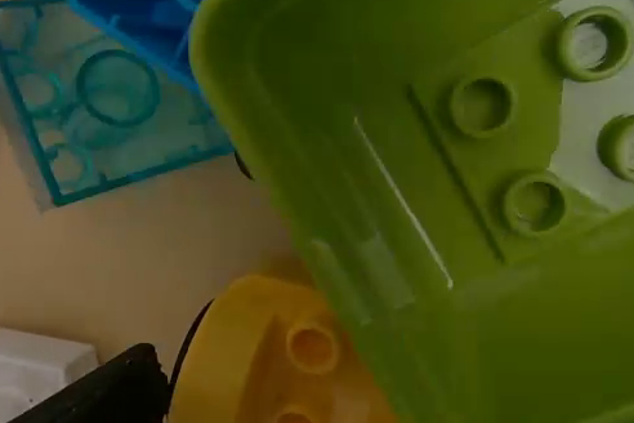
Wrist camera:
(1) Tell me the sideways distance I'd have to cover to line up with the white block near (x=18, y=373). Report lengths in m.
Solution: Left 0.075m.
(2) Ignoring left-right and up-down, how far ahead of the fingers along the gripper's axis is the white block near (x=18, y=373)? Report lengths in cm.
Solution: Around 1.0cm.
